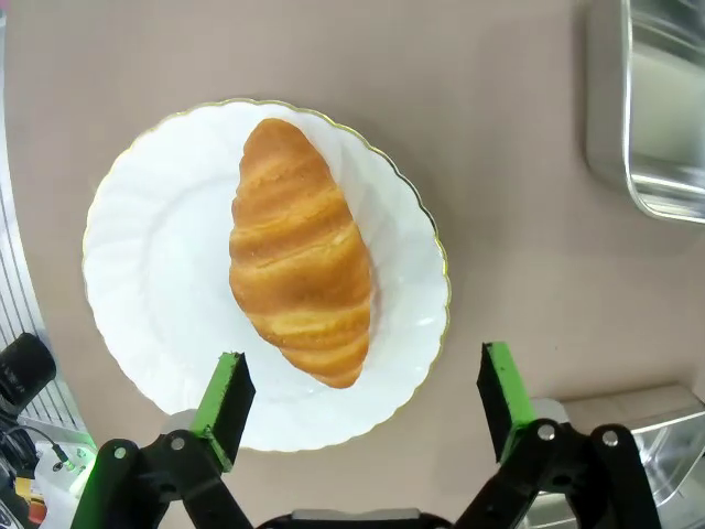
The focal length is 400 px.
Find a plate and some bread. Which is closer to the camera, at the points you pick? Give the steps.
Plate: pixel (142, 274), depth ≈ 22.4 cm
Bread: pixel (300, 266), depth ≈ 17.1 cm
Depths: 17.1 < 22.4
Closer: bread
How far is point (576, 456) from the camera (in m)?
0.083
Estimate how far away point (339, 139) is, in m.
0.186
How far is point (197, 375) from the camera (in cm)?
24.9
